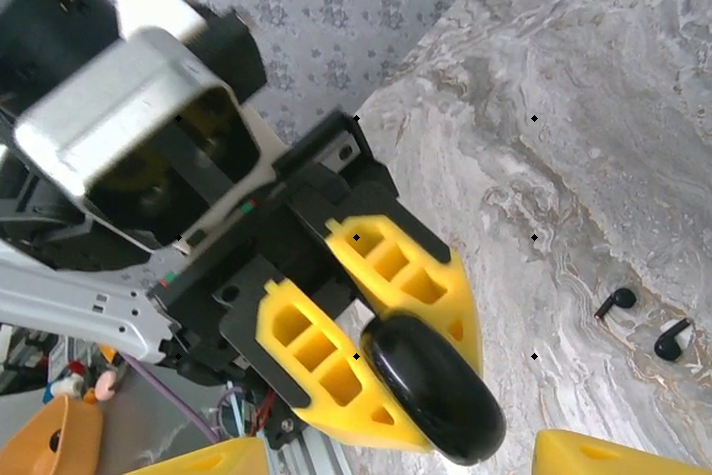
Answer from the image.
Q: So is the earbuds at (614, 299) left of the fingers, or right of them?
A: right
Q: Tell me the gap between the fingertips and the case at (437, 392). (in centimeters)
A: 2.5
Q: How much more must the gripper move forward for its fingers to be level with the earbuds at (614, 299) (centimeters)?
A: 24.8
